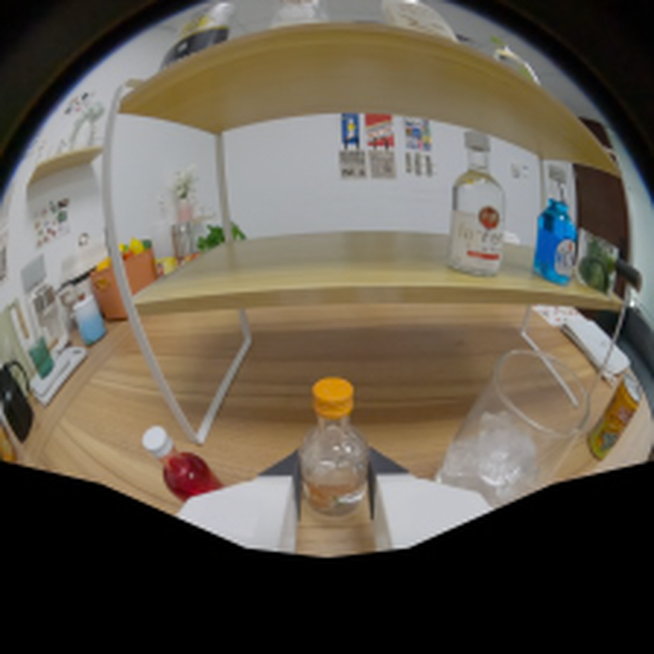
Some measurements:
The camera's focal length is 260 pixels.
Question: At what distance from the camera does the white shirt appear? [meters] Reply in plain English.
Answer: This photo doesn't show any white shirt.

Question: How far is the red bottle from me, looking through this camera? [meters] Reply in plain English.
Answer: As far as I can tell, the red bottle is 0.122m from the camera.

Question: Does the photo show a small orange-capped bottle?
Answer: Yes

